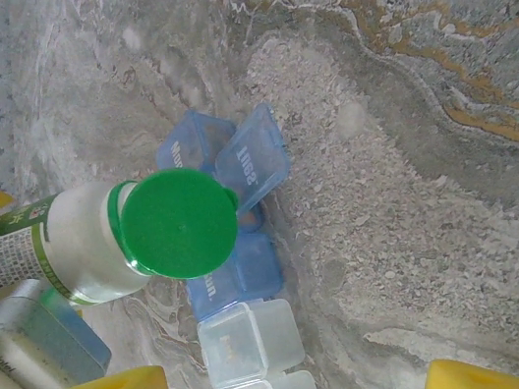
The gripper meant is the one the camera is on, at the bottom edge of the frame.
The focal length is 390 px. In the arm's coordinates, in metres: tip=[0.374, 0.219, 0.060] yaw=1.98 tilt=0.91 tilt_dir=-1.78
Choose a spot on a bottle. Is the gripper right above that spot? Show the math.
Bottle: at (94, 246)
Spot straight below the gripper: (392, 347)
Offset right in the image ~ -0.080 m
Offset up in the image ~ 0.035 m
Image right, in the arm's axes = (cos(yaw), sin(yaw)) = (cos(1.98), sin(1.98)) = (-0.398, 0.917)
Image up, in the arm's axes = (-sin(yaw), cos(yaw)) = (-0.917, -0.398)
Move = offset right * image right + offset up * image up = -0.080 * (-0.398, 0.917) + 0.035 * (-0.917, -0.398) = (0.000, -0.087) m
Target = tip + move = (0.374, 0.219) + (0.000, -0.087) = (0.374, 0.132) m
Distance to move = sqrt(0.000**2 + (-0.087)**2) = 0.087 m
Lined up (within 0.02 m)? 0.087 >= 0.02, so no
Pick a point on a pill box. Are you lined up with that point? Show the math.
Pill box: at (257, 270)
Spot straight below the gripper: (392, 347)
Offset right in the image ~ -0.052 m
Offset up in the image ~ 0.024 m
Image right, in the arm's axes = (cos(yaw), sin(yaw)) = (cos(1.98), sin(1.98)) = (-0.398, 0.917)
Image up, in the arm's axes = (-sin(yaw), cos(yaw)) = (-0.917, -0.398)
Move = offset right * image right + offset up * image up = -0.052 * (-0.398, 0.917) + 0.024 * (-0.917, -0.398) = (-0.001, -0.057) m
Target = tip + move = (0.374, 0.219) + (-0.001, -0.057) = (0.373, 0.162) m
Distance to move = sqrt((-0.001)**2 + (-0.057)**2) = 0.057 m
Lined up (within 0.02 m)? 0.057 >= 0.02, so no
